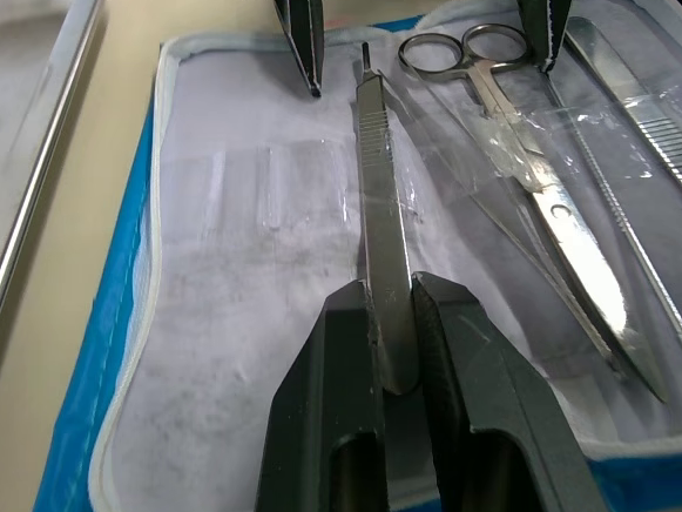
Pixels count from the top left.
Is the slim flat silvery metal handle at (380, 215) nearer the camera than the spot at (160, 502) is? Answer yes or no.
no
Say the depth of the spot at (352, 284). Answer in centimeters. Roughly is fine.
That's 9 centimeters.
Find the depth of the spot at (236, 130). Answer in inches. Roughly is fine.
Maybe 6 inches.
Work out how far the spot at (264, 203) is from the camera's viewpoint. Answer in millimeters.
Somewhere near 133 millimeters.
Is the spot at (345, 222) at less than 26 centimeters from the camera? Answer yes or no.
yes
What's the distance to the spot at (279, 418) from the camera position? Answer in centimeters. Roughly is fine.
About 6 centimeters from the camera.
